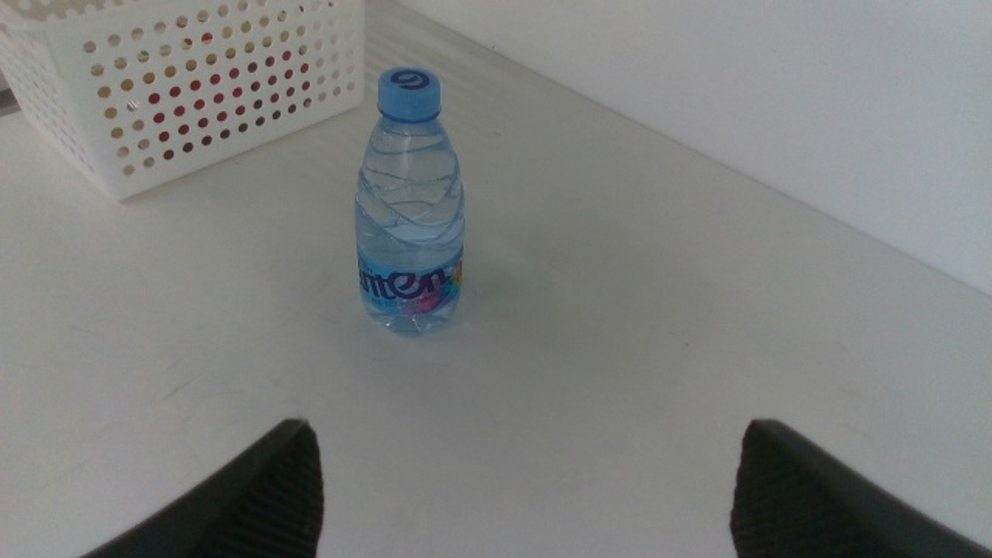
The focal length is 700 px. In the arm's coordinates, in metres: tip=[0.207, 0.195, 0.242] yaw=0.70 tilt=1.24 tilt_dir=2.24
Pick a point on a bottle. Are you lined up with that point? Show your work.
Bottle: pixel (408, 200)
Spot straight below the gripper: below the image
Offset right in the image ~ -0.046 m
Offset up in the image ~ 0.244 m
Image right, in the arm's axes = (cos(yaw), sin(yaw)) = (cos(0.70), sin(0.70)) = (0.765, 0.644)
Image up, in the arm's axes = (-sin(yaw), cos(yaw)) = (-0.644, 0.765)
Move = offset right * image right + offset up * image up = -0.046 * (0.765, 0.644) + 0.244 * (-0.644, 0.765) = (-0.192, 0.157) m
New position = tip + move = (0.207, 0.195) + (-0.192, 0.157) = (0.015, 0.352) m
Length of the move = sqrt((-0.192)**2 + 0.157**2) = 0.248 m
Lined up (within 0.02 m)? 0.248 >= 0.02, so no
